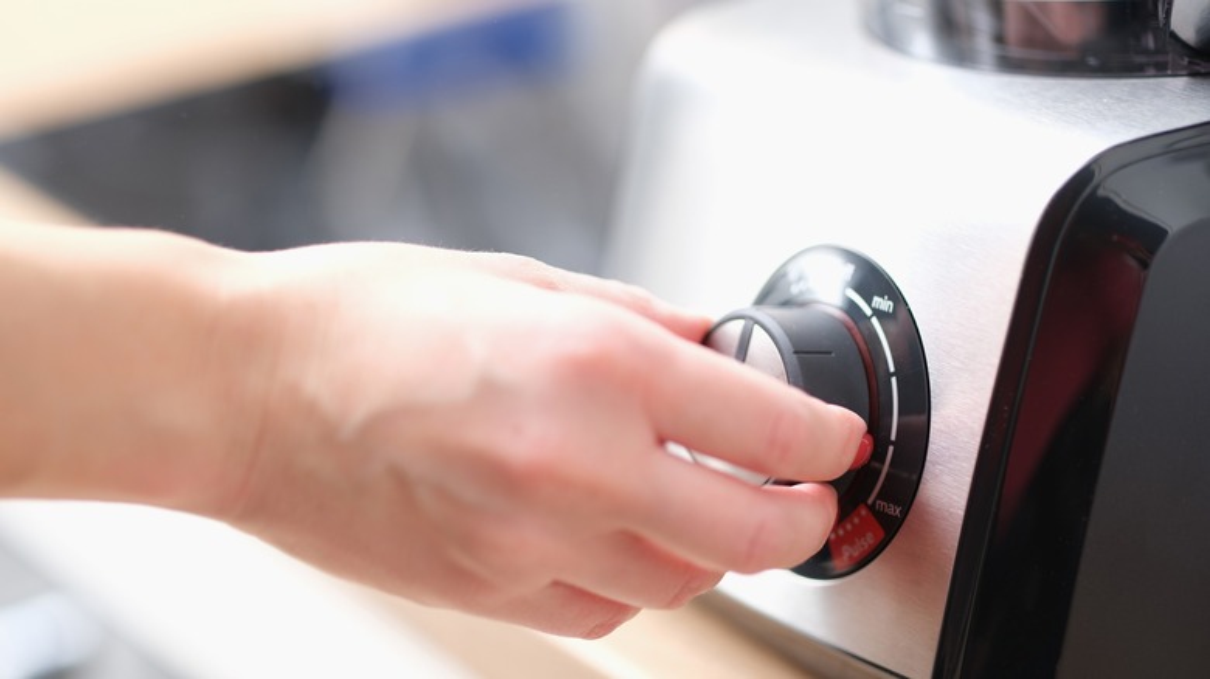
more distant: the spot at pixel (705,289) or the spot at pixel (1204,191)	The spot at pixel (705,289)
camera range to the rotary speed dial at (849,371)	42.8cm
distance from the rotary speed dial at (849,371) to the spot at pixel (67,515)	25.5cm
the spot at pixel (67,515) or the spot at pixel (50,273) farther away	The spot at pixel (67,515)
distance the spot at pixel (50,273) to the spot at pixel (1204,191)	24.3cm
